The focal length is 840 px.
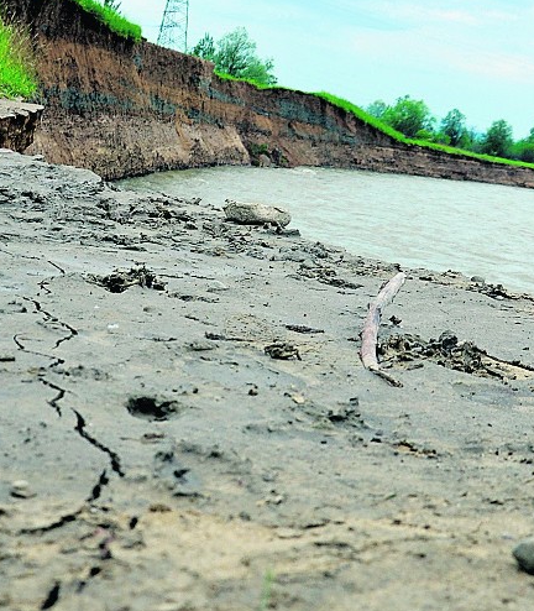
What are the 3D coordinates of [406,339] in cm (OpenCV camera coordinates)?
(73, 18, 443)

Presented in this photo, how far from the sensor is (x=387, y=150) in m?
39.9

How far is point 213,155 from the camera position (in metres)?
28.2

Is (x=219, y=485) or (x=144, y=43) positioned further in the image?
(x=144, y=43)

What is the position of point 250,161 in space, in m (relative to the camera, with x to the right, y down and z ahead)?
(-0.65, -5.47, 32.04)

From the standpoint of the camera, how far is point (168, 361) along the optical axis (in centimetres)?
343

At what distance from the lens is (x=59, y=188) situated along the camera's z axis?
834 centimetres

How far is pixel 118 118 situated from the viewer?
21.5 metres

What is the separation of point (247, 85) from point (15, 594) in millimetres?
31755

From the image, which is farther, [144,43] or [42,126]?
[144,43]

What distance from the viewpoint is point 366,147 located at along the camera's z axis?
3886 centimetres

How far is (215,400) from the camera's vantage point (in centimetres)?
305

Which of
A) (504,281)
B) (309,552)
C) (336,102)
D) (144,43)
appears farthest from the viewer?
(336,102)

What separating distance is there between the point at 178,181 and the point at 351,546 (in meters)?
19.0

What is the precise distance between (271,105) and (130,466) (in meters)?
32.6

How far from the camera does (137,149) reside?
21.9 meters

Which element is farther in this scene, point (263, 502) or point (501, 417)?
point (501, 417)

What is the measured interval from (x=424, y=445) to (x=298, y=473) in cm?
62

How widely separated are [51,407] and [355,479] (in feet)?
3.31

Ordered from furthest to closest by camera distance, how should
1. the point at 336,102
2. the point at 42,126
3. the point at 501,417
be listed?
the point at 336,102 → the point at 42,126 → the point at 501,417

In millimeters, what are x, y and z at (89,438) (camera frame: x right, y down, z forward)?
(-536, 402, 2494)

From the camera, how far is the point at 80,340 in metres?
3.56

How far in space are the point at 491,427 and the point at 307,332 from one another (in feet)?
4.46
